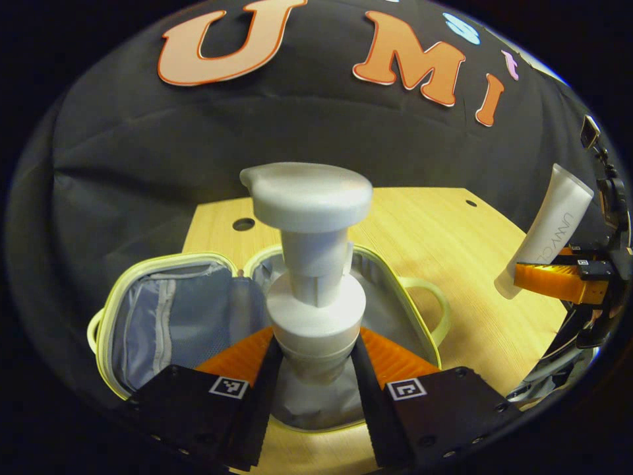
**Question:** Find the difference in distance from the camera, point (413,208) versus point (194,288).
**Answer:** Around 329 millimetres.

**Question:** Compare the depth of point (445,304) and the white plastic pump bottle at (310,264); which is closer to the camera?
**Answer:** The white plastic pump bottle at (310,264).

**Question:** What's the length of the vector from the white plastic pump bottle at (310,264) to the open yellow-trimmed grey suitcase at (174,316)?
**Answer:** Around 278 millimetres.

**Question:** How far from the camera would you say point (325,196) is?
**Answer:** Around 61 millimetres.

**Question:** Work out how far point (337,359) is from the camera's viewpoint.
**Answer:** Around 111 millimetres.

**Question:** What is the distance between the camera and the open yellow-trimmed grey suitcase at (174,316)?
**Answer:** Around 232 millimetres.

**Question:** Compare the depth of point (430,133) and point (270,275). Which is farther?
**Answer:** Point (430,133).

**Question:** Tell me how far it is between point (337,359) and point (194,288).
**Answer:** Around 264 millimetres.

